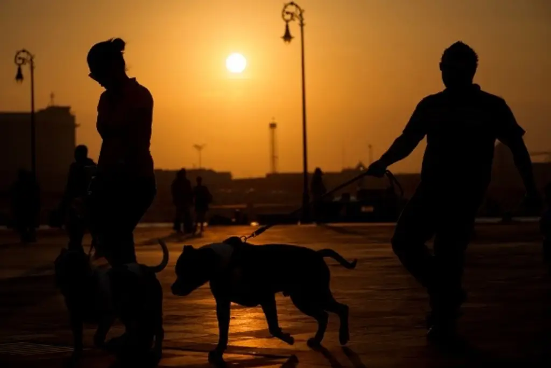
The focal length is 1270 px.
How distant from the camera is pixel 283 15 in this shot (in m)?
52.1

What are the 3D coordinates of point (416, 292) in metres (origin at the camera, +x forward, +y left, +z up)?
(14.05, -1.56, -1.20)

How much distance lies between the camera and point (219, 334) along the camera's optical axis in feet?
30.7

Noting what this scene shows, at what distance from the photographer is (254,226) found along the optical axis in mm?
42156

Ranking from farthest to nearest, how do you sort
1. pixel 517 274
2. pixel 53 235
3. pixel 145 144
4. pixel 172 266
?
pixel 53 235, pixel 172 266, pixel 517 274, pixel 145 144

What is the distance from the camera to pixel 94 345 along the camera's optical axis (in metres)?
9.25

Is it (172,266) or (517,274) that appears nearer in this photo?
(517,274)

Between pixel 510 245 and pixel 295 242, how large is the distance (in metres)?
5.03

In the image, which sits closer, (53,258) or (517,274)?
(517,274)

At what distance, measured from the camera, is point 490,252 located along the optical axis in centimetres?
2302

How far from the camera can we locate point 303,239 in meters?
30.2

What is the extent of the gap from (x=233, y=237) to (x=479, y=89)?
2396 millimetres

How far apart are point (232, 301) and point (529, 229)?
27059 mm

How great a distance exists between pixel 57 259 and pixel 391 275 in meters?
9.32

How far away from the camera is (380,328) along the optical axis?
1048cm

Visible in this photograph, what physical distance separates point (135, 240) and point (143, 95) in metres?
23.8

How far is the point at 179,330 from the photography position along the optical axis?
1077cm

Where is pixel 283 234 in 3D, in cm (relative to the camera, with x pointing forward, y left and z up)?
(3428, -23, -135)

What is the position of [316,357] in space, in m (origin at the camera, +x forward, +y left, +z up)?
(8.70, -0.28, -1.19)

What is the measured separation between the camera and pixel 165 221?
61.8 meters

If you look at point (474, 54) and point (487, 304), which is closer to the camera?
point (474, 54)

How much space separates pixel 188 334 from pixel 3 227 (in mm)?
39722

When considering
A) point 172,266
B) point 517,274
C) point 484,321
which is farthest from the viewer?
point 172,266
